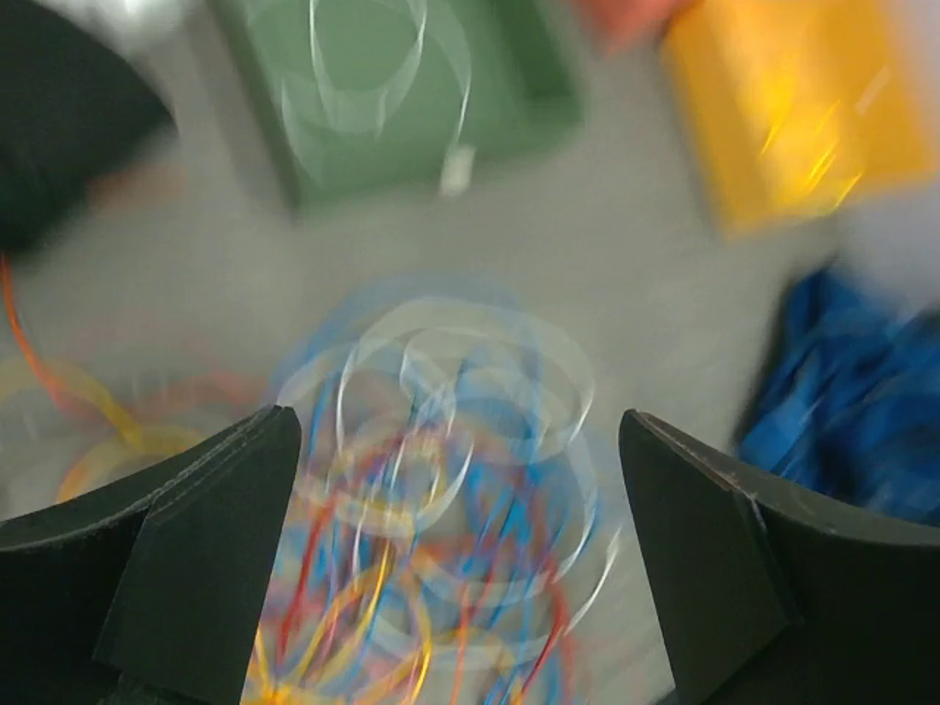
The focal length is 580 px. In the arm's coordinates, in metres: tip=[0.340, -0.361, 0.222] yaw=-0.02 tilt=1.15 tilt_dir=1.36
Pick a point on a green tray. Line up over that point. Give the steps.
Green tray: pixel (426, 87)
Going straight down, the gripper lands at: (326, 462)
Error right in the image ≈ 0.046 m
Error up in the image ≈ 0.242 m
Image right, in the arm's axes = (cos(yaw), sin(yaw)) = (cos(-0.02), sin(-0.02)) = (1.000, -0.020)
Image up, in the arm's axes = (-sin(yaw), cos(yaw)) = (0.020, 1.000)
Move = error right × image right + error up × image up = 0.046 × (1.000, -0.020) + 0.242 × (0.020, 1.000) = (0.051, 0.241) m
Goal = tip + move = (0.340, -0.361) + (0.051, 0.241) = (0.391, -0.120) m
Length of the move = √(0.051² + 0.241²) = 0.246 m
Lined up to begin with (within 0.02 m)? 0.246 ≥ 0.02, so no
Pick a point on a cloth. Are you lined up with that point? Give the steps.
Cloth: pixel (846, 426)
Going straight down, the gripper lands at: (326, 462)
Error right in the image ≈ 0.368 m
Error up in the image ≈ 0.031 m
Image right, in the arm's axes = (cos(yaw), sin(yaw)) = (cos(-0.02), sin(-0.02)) = (1.000, -0.020)
Image up, in the arm's axes = (-sin(yaw), cos(yaw)) = (0.020, 1.000)
Move = error right × image right + error up × image up = 0.368 × (1.000, -0.020) + 0.031 × (0.020, 1.000) = (0.369, 0.024) m
Goal = tip + move = (0.340, -0.361) + (0.369, 0.024) = (0.709, -0.337) m
Length of the move = √(0.369² + 0.024²) = 0.370 m
Lined up (within 0.02 m)? 0.370 ≥ 0.02, so no
